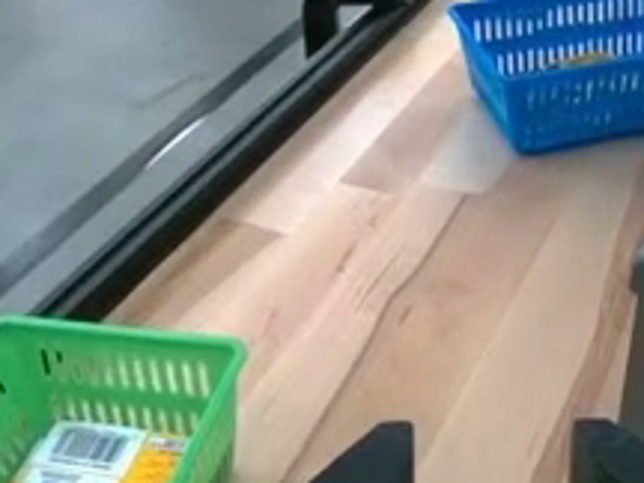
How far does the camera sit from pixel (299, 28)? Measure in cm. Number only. 279.7
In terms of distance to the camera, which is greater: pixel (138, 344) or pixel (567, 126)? pixel (567, 126)
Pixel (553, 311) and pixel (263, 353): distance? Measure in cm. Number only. 13.9
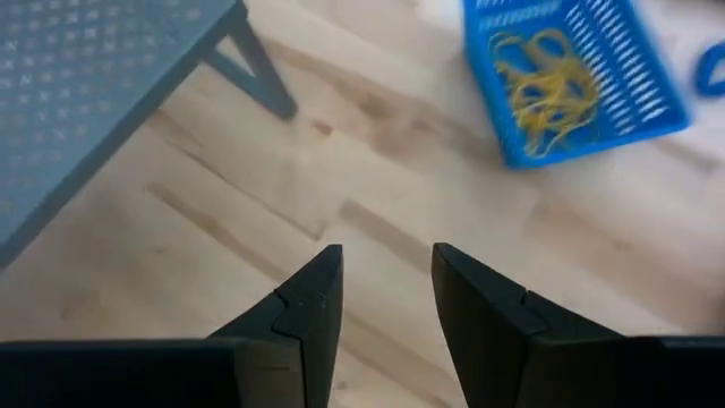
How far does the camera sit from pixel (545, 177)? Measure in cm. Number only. 28.8
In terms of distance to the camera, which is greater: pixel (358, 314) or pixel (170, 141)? pixel (170, 141)
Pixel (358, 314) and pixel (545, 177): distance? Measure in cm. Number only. 18.0
